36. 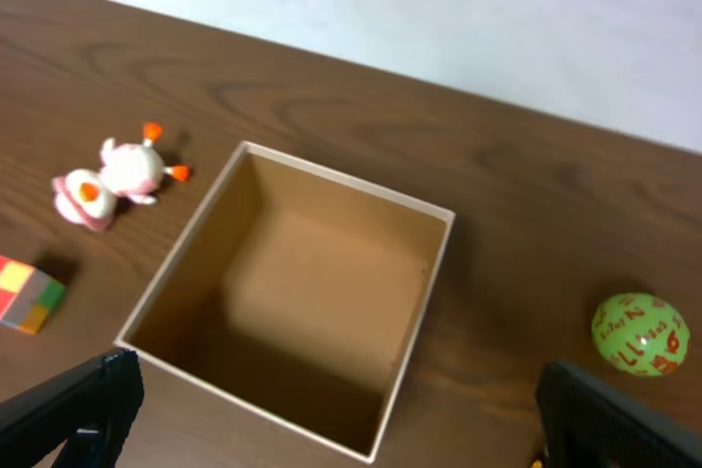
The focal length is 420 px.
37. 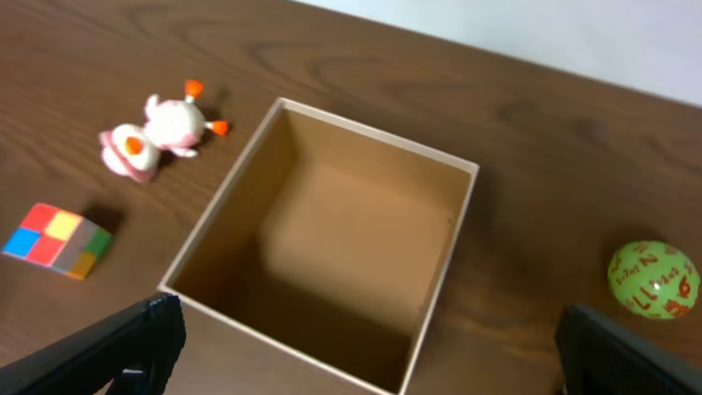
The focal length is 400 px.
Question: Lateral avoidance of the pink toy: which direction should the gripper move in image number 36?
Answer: Right.

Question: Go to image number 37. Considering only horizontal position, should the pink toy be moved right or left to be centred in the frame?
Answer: Right.

